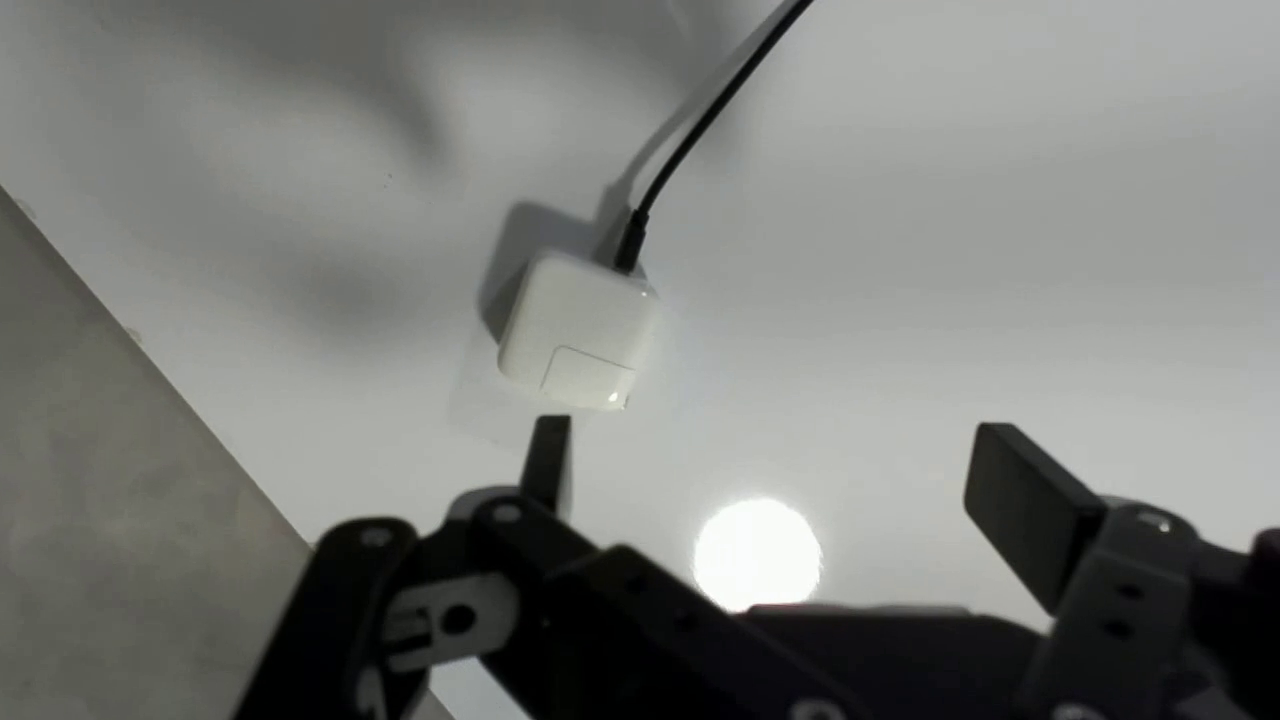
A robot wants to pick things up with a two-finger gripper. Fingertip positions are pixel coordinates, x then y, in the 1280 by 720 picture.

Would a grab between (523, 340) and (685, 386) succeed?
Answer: No

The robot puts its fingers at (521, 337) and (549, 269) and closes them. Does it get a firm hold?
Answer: No

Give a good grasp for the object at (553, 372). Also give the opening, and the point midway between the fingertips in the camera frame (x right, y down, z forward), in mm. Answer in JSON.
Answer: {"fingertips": [[486, 286], [667, 352]], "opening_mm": 67, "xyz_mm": [-22, -16, 257]}

